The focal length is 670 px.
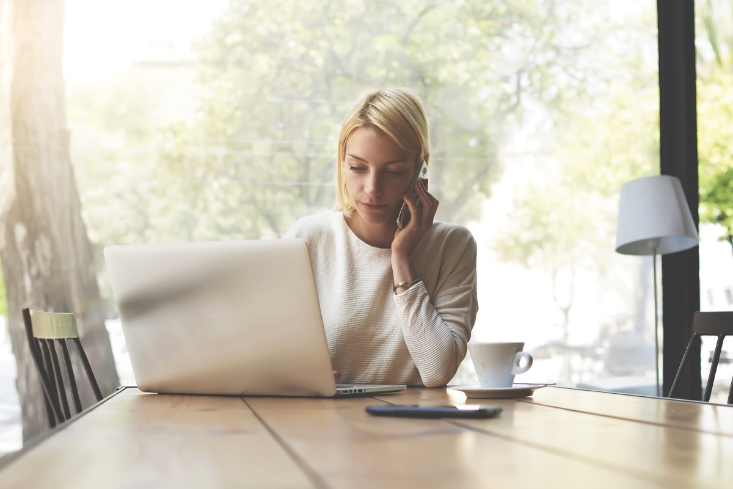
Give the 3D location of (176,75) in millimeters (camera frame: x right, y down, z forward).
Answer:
(-866, -770, 3037)

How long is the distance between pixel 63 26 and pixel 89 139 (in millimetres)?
525

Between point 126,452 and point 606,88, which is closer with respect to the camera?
point 126,452

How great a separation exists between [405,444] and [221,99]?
2.72m

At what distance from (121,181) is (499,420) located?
260cm

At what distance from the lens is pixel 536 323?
319cm

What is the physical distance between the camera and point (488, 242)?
318 cm

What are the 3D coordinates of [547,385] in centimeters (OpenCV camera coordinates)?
(34, 27, 127)

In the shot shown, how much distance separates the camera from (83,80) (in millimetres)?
2975

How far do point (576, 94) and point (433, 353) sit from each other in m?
2.34

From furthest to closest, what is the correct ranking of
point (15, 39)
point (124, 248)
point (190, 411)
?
1. point (15, 39)
2. point (124, 248)
3. point (190, 411)

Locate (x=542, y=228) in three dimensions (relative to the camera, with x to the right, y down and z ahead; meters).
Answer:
(0.85, -0.08, 3.23)

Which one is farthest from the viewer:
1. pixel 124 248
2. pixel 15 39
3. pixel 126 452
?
pixel 15 39

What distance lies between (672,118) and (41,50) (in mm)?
3007

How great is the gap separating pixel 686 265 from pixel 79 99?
2.95 meters

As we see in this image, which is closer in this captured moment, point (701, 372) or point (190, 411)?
point (190, 411)

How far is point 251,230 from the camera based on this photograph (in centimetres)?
305

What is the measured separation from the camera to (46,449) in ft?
1.79

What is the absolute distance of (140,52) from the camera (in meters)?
3.02

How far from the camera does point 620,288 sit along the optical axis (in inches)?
129

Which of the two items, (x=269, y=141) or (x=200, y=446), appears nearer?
(x=200, y=446)

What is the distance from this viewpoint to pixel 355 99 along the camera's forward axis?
3.12 meters

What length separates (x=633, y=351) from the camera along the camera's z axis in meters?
3.25
